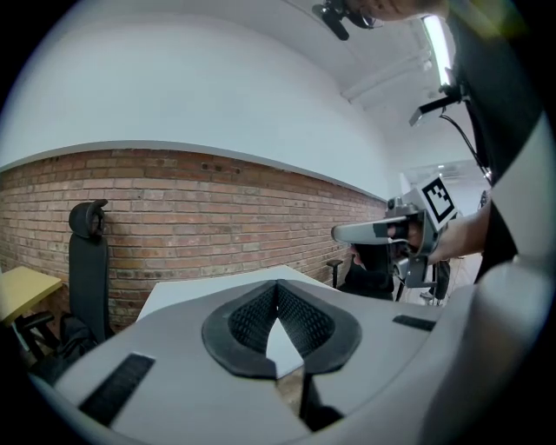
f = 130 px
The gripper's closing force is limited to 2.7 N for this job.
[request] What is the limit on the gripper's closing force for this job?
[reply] 2.7 N
[request] What depth would a depth sensor at the camera report for the spot at pixel 271,156?
[reply] 26.9 inches
[request] Compare the depth of the spot at pixel 163,256 and the spot at pixel 383,294; which is closer to the camera?
[reply] The spot at pixel 163,256
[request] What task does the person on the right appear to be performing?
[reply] Operating a hand-held gripper device
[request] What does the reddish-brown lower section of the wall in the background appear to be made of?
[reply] Brick
[request] the depth at the brick wall at 200,216?
[reply] 23.7 inches
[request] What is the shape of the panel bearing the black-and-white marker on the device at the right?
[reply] Square
